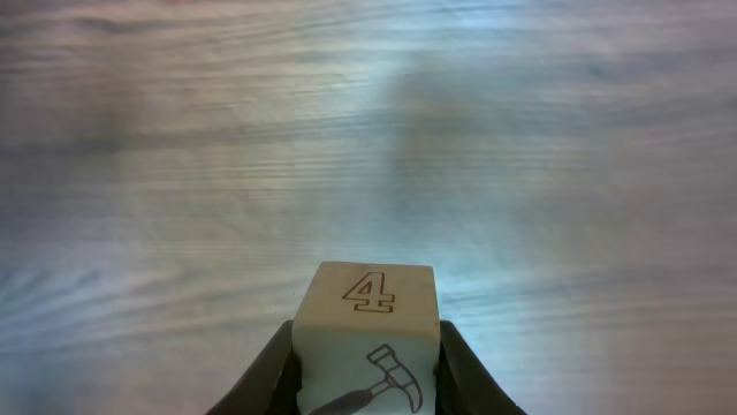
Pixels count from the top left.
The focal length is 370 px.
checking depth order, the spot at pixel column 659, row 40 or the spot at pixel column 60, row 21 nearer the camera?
The spot at pixel column 659, row 40 is nearer.

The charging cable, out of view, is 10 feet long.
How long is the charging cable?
10 feet

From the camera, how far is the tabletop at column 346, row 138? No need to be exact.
The camera is 203 mm from the tabletop at column 346, row 138.

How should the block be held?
Firmly

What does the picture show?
A dark gripper holds a pale block marked with a 4 and a hammer above a blurry wood-grain surface.

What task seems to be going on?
Grasping

